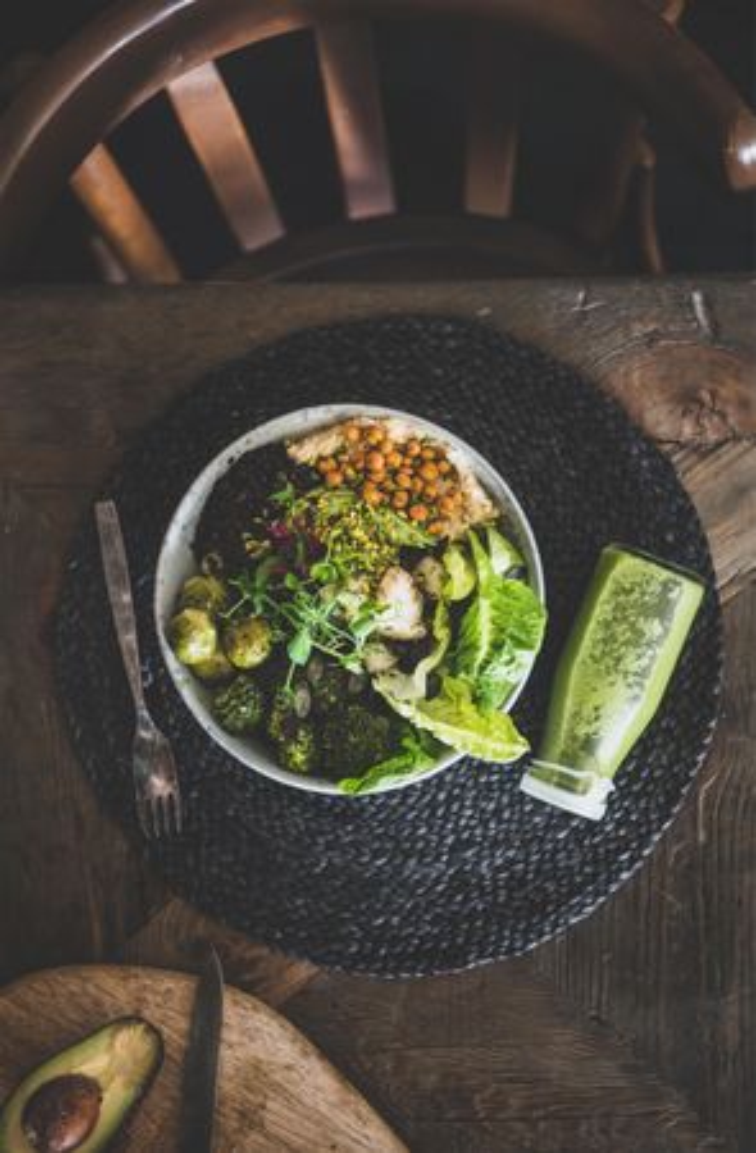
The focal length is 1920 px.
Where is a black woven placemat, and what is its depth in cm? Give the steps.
Position in the image: (472, 810)
Opposite edges: (349, 964), (462, 324)
Size in the image = sqrt((462 - 349)**2 + (964 - 324)**2) = 650 px
Physical size ~ 37.4 cm
Depth = focal length * physical size / size in the image = 1920 * 37.4 / 650 = 110.5 cm
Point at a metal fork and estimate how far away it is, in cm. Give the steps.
Position in the image: (147, 731)
Opposite edges: (103, 500), (165, 834)
Size in the image = sqrt((165 - 103)**2 + (834 - 500)**2) = 340 px
Physical size ~ 19.4 cm
Depth = focal length * physical size / size in the image = 1920 * 19.4 / 340 = 109.6 cm
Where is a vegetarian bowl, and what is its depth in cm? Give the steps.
Position in the image: (349, 600)
Opposite edges: (211, 462), (513, 759)
Size in the image = sqrt((513 - 211)**2 + (759 - 462)**2) = 424 px
Physical size ~ 23.9 cm
Depth = focal length * physical size / size in the image = 1920 * 23.9 / 424 = 108.2 cm
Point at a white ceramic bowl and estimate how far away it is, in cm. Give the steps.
Position in the image: (185, 564)
Opposite edges: (180, 687), (442, 431)
Size in the image = sqrt((442 - 180)**2 + (687 - 431)**2) = 366 px
Physical size ~ 20.6 cm
Depth = focal length * physical size / size in the image = 1920 * 20.6 / 366 = 108.1 cm
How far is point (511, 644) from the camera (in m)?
1.05
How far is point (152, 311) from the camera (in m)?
1.13
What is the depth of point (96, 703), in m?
1.11
